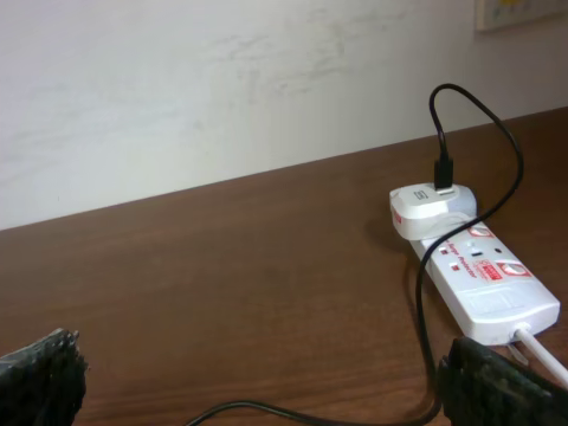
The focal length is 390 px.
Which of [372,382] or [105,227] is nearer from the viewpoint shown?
[372,382]

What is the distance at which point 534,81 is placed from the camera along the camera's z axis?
1.950ft

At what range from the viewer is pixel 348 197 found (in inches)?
19.92

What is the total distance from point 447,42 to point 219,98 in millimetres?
340

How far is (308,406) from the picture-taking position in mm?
266

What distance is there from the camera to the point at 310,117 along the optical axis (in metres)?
0.59

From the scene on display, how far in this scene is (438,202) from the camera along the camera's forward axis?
0.35 metres

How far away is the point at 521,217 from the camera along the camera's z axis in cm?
40.0

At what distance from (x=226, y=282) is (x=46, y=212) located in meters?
0.43

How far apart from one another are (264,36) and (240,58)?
0.04 metres

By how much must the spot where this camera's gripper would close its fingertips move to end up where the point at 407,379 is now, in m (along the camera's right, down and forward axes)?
(0.091, 0.081, 0.175)

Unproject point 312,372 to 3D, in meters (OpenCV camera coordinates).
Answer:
(0.021, 0.119, 0.288)

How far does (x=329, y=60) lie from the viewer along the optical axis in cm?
55.7

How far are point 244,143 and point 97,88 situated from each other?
23.0 cm

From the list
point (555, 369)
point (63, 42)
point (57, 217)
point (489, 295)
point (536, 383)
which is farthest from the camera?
point (57, 217)

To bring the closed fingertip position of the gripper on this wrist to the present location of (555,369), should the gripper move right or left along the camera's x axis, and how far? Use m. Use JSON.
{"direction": "right", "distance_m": 0.170}

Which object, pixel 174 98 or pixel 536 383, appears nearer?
pixel 536 383

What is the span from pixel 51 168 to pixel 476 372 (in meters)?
0.67

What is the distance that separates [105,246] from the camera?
522 millimetres

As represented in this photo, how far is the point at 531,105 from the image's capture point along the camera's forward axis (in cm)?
61.4

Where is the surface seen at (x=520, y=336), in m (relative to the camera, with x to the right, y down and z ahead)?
(0.160, 0.084, 0.268)

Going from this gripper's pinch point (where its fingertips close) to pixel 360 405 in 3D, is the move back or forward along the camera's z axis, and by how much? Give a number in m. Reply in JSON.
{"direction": "forward", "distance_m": 0.165}

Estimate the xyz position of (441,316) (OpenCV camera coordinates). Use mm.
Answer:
(125, 82, 311)

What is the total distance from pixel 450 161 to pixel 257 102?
31.8 centimetres

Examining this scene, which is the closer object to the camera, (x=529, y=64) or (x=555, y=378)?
(x=555, y=378)

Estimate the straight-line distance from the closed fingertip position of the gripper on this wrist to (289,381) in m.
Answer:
0.21

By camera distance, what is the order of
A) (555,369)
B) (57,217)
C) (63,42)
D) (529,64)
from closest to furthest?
(555,369)
(63,42)
(529,64)
(57,217)
